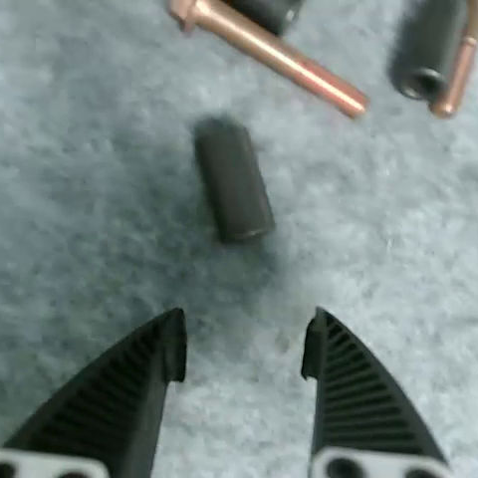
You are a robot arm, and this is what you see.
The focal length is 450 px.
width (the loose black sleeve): 18 millimeters.
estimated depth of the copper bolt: 146 millimeters.
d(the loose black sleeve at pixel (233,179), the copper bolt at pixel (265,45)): 47 millimeters.
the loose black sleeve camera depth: 135 millimeters.
